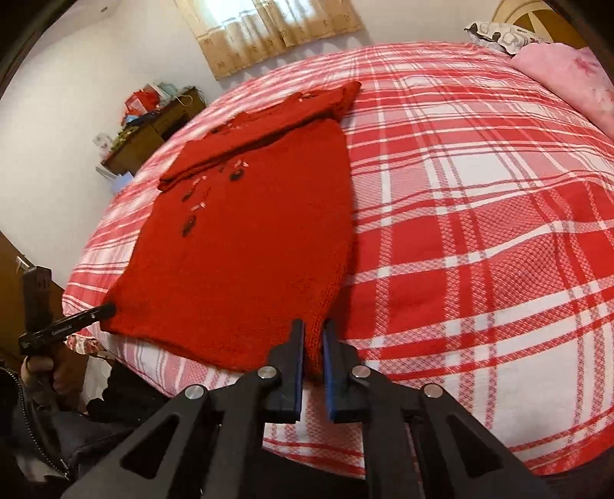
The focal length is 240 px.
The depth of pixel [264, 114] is 40.0 cm.
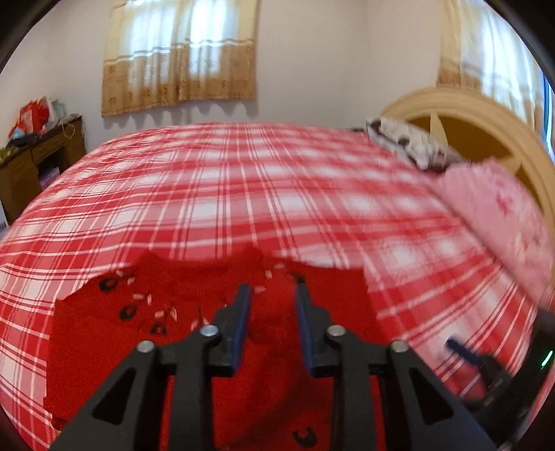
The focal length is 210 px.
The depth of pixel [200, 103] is 155.5 cm.
